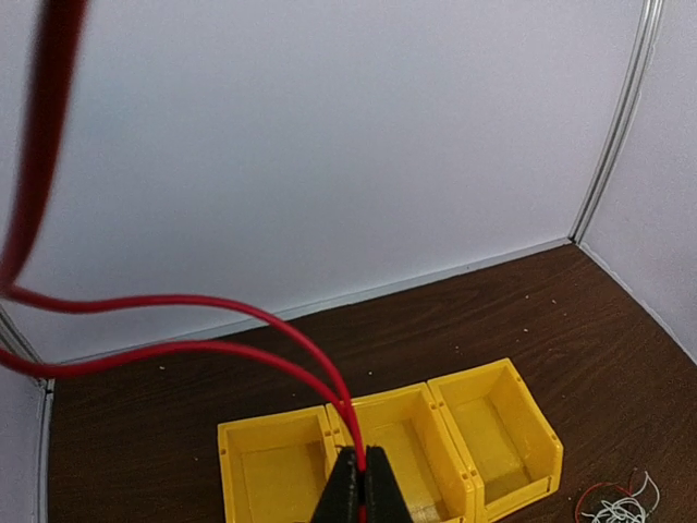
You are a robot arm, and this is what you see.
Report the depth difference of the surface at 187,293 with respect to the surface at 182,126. about 5.6 inches
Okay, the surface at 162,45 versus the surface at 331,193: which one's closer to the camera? the surface at 162,45
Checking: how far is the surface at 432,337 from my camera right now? about 22.1 inches
